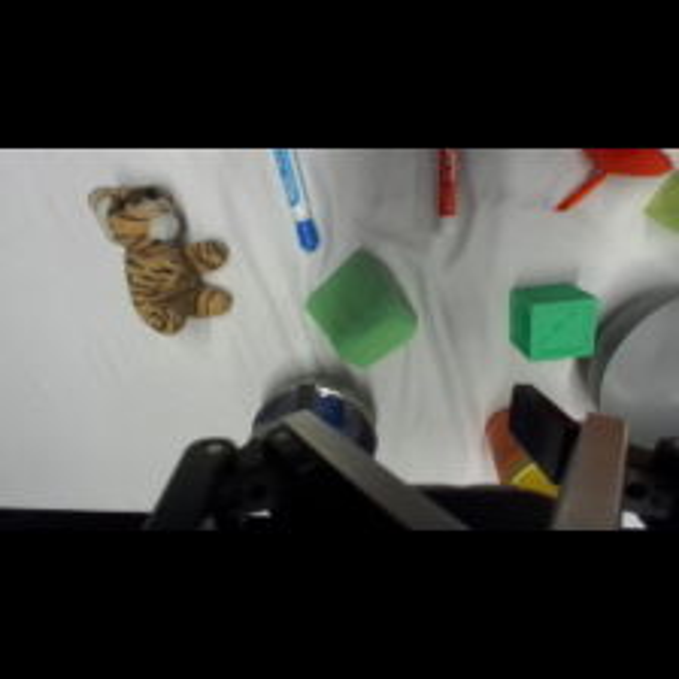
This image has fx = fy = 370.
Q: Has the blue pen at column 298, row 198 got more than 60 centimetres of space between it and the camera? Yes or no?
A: no
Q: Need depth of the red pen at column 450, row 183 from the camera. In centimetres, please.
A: ~31.8 centimetres
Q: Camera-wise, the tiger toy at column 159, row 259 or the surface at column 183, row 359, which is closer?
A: the tiger toy at column 159, row 259
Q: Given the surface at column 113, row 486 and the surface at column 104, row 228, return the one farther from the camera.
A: the surface at column 113, row 486
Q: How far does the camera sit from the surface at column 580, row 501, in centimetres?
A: ~7.4 centimetres
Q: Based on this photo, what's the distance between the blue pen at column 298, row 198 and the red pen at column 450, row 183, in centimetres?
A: ~13.5 centimetres
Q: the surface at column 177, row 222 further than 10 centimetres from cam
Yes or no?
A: yes
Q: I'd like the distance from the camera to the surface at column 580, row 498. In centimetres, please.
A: ~7.5 centimetres
